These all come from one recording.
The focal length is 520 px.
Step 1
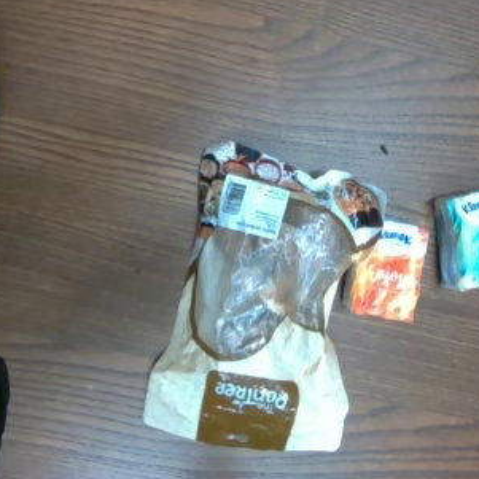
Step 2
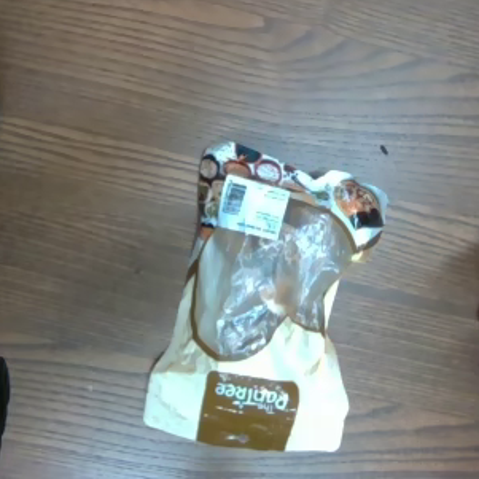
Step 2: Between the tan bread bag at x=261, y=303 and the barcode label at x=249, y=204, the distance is 7.2 cm.
